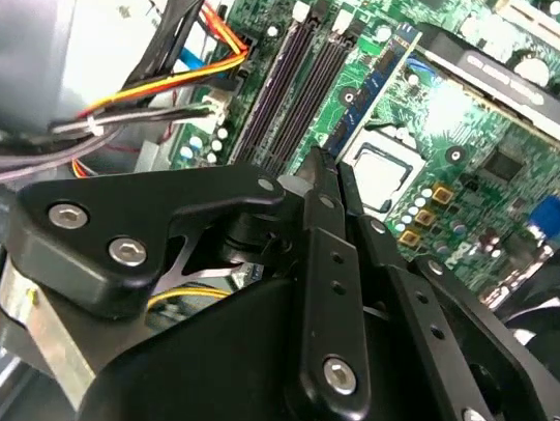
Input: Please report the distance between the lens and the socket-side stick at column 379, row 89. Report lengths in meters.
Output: 0.163 m
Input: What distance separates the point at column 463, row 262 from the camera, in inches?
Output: 11.2 in
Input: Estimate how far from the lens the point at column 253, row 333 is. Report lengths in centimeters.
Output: 7.5 cm
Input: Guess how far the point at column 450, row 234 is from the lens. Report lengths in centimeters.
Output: 27.3 cm
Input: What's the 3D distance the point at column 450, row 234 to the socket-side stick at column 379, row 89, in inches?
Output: 5.9 in
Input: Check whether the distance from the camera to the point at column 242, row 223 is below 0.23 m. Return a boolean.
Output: true
